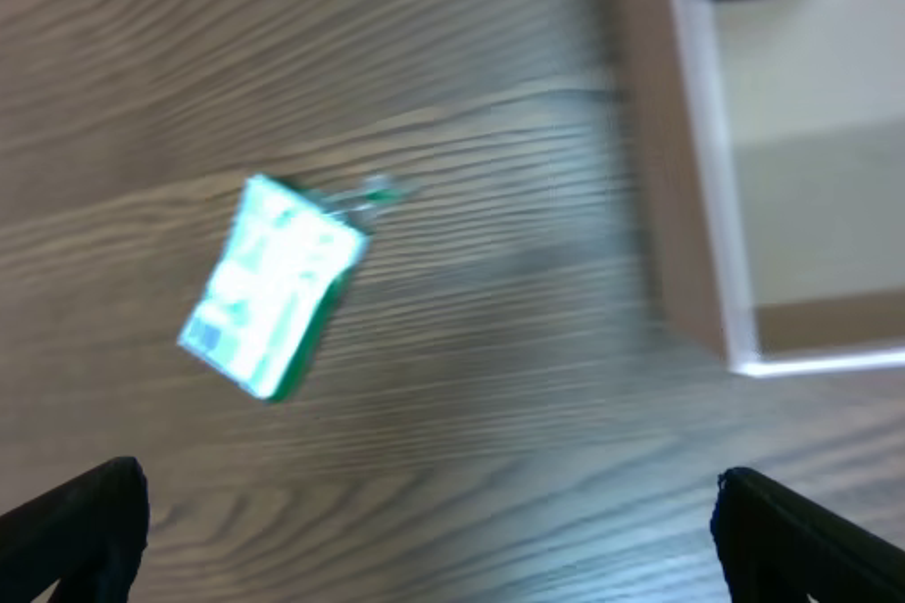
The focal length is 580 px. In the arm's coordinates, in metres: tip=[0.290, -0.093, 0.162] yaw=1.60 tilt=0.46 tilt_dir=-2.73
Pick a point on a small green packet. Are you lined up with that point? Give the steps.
Small green packet: at (273, 286)
Where the gripper would land: (502, 347)
Error right in the image ≈ -0.097 m
Error up in the image ≈ 0.027 m
Image right, in the arm's axes = (cos(yaw), sin(yaw)) = (cos(1.60), sin(1.60)) = (-0.029, 1.000)
Image up, in the arm's axes = (-sin(yaw), cos(yaw)) = (-1.000, -0.029)
Move = error right · image right + error up · image up = -0.097 · (-0.029, 1.000) + 0.027 · (-1.000, -0.029) = (-0.024, -0.098) m
Target = tip + move = (0.290, -0.093) + (-0.024, -0.098) = (0.266, -0.191) m
Length of the move = √((-0.024)² + (-0.098)²) = 0.101 m
Lined up (within 0.02 m)? 0.101 ≥ 0.02, so no
